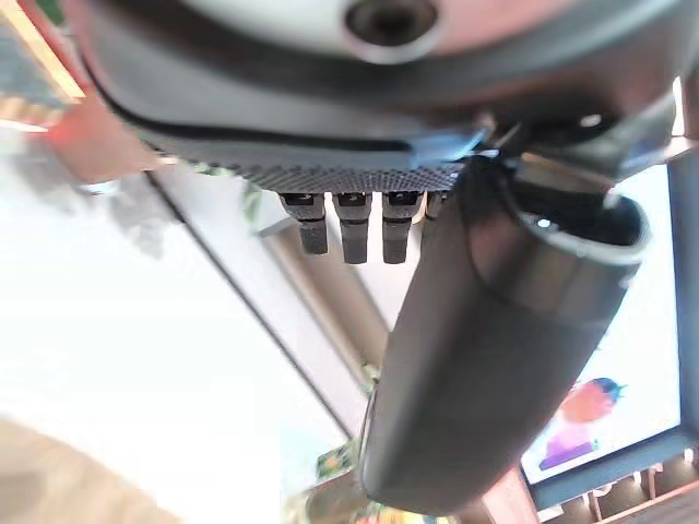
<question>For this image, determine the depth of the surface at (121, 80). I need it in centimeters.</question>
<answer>approx. 4.9 cm</answer>
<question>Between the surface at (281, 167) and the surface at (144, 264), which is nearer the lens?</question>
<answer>the surface at (281, 167)</answer>
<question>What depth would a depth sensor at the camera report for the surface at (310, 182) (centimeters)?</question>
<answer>approx. 8.3 cm</answer>
